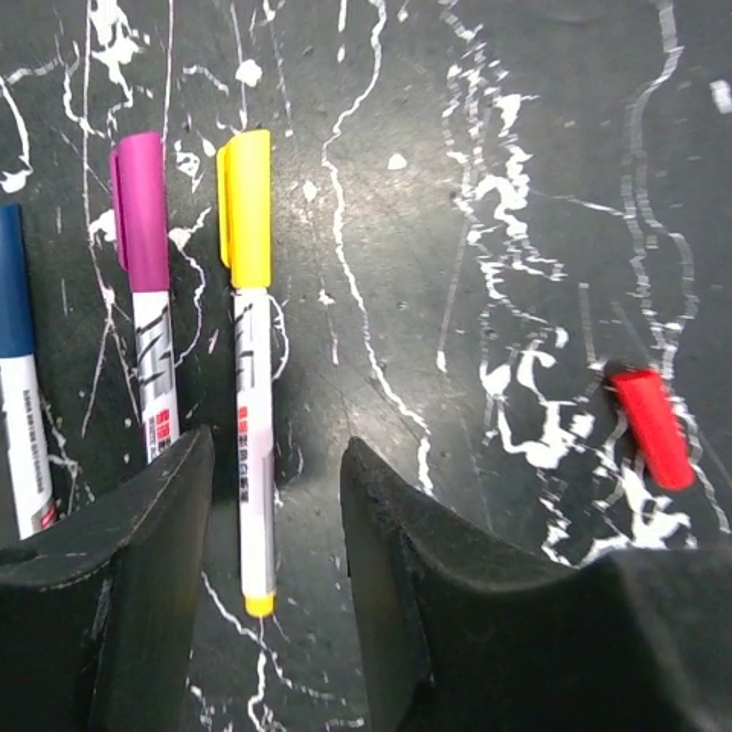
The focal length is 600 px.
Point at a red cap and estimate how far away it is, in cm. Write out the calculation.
Pixel: (642, 395)
Endpoints: (636, 437), (676, 420)
Apparent size = sqrt((676 - 636)**2 + (437 - 420)**2) = 43 px
Physical size ~ 1.3 cm
Depth = focal length * physical size / apparent size = 600 * 1.3 / 43 = 18.1 cm
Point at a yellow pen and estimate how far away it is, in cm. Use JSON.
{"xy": [241, 159], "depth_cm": 15.9}
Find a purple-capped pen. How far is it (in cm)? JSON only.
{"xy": [136, 156], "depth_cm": 15.7}
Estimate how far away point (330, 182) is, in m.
0.17
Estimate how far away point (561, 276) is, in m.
0.18
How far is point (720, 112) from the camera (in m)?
0.18
